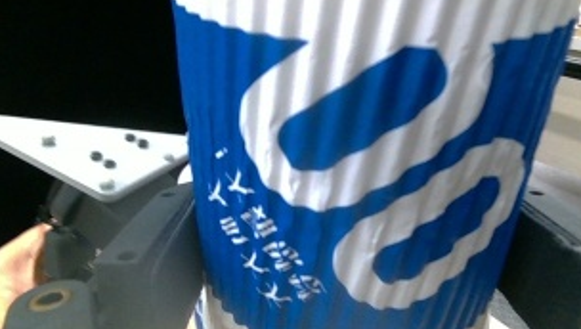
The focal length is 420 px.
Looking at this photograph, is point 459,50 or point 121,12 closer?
point 459,50

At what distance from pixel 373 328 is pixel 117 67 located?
0.575m

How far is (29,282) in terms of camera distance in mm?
208

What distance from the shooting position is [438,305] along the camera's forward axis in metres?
0.065

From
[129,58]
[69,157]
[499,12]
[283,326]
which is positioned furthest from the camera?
[129,58]

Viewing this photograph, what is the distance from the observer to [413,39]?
0.045 metres

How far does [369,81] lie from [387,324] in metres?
0.039

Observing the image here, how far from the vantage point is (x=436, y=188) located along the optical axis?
5.4 cm

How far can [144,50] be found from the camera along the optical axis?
1.896ft

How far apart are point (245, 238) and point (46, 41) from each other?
54.3 centimetres

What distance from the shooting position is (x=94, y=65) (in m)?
0.544

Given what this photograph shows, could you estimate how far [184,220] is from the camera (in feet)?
0.259

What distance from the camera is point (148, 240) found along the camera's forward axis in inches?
2.82

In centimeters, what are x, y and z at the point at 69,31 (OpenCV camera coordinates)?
(-26.4, -15.9, 51.4)

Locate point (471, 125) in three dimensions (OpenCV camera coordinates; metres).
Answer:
(0.023, -0.005, 0.052)

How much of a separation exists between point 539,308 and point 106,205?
0.550 feet

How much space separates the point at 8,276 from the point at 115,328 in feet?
0.593

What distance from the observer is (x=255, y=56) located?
5.0 centimetres

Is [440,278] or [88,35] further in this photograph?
[88,35]

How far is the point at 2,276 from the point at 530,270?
22.9cm

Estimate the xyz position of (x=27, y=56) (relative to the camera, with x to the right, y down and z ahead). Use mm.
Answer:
(-303, -124, 496)

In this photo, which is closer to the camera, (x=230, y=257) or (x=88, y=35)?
(x=230, y=257)

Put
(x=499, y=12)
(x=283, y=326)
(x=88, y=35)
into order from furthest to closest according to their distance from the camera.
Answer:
(x=88, y=35) → (x=283, y=326) → (x=499, y=12)
